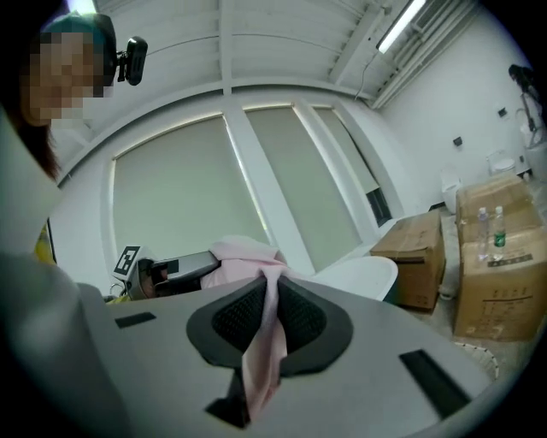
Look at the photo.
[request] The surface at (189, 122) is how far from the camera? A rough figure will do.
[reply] 118cm
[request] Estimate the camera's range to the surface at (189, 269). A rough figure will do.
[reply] 14cm
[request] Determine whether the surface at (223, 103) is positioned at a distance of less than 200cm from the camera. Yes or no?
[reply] Yes
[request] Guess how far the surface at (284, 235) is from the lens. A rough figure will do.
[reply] 100cm
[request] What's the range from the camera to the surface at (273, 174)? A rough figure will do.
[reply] 111cm
